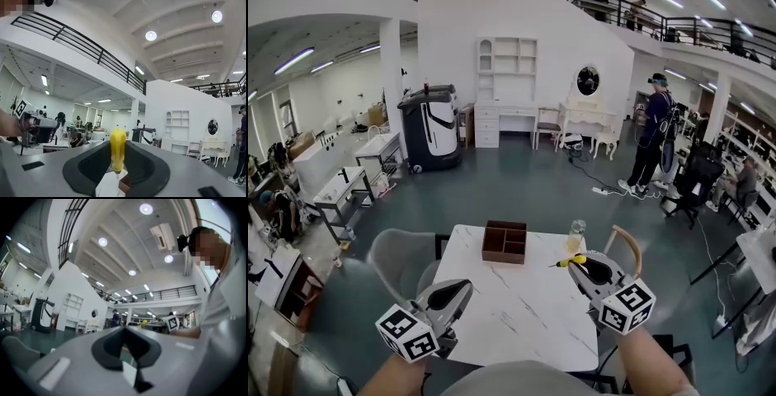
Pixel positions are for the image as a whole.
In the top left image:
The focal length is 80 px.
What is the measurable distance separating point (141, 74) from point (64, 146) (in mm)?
6774

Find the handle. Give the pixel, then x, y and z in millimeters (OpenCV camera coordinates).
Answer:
(118, 148), at (-7, 74, 104)

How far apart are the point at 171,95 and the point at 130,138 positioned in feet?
8.473

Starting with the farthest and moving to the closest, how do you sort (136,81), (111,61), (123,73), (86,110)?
(86,110) > (136,81) > (123,73) > (111,61)

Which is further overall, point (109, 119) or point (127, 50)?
point (109, 119)

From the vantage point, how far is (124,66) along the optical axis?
3326 millimetres

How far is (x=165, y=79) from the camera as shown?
7.269 meters

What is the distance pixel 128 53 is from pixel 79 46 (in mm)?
2598

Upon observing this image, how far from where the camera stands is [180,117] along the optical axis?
273.9 cm

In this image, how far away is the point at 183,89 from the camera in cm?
299.5

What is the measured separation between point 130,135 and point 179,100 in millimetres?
2564

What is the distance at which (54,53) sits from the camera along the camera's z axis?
52.40 inches

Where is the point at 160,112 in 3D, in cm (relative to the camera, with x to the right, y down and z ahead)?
(171.9, 60.1, 338.1)

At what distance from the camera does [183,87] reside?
3.024m

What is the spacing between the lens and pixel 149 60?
211.84 inches

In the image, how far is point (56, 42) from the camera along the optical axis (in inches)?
52.03

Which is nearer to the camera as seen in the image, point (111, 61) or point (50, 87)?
point (111, 61)

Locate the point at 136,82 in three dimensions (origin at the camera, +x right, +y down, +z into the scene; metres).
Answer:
(0.668, -0.811, 3.912)
